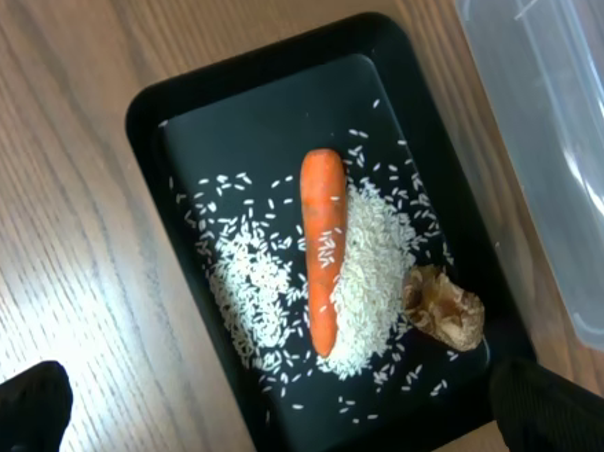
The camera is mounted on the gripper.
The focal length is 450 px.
What left-right and up-down translation of the end effector aligns it with the black tray at pixel (274, 105), leaving depth alone, in mm? Answer in a sentence. Answer: Adjust 6 millimeters left and 11 millimeters up.
Q: lateral offset of the carrot at pixel (324, 177) from the end effector's fingertips. Give it in mm. Tell me briefly. Answer: 27 millimeters right, roughly.
Does the TCP fall short of the black tray at pixel (274, 105) after 600 millimeters along its heading? Reply YES or NO. Answer: NO
